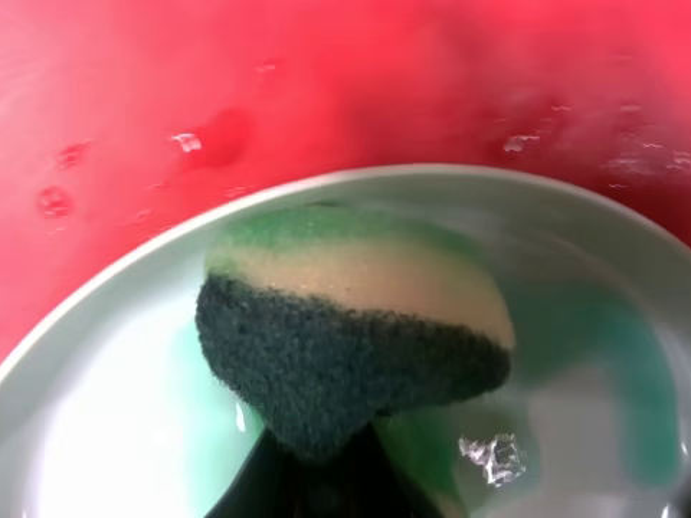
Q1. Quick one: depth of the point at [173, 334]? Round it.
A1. It's 9 cm away.

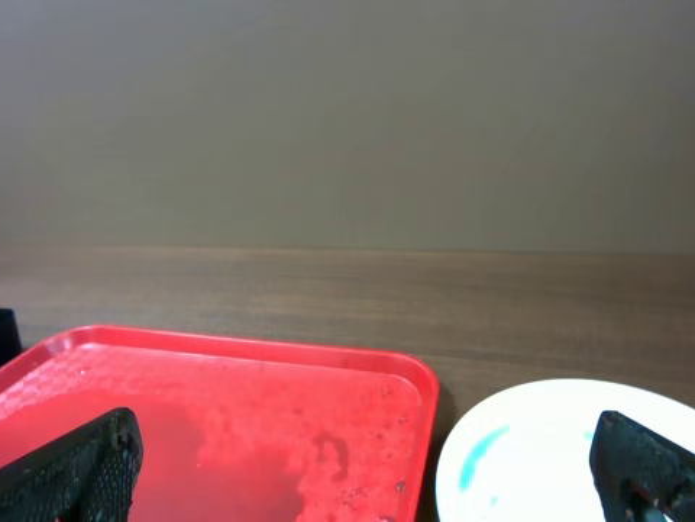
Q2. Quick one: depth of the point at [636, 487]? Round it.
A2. It's 8 cm away.

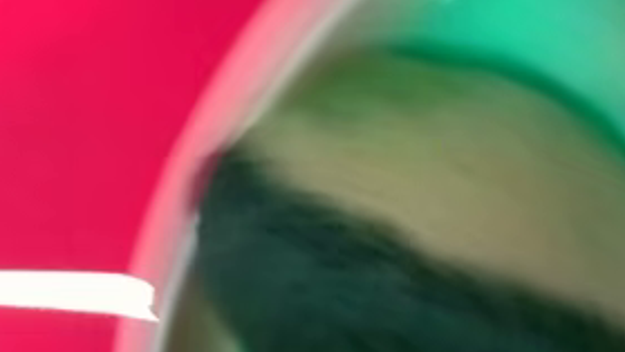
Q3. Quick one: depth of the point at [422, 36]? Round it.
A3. It's 8 cm away.

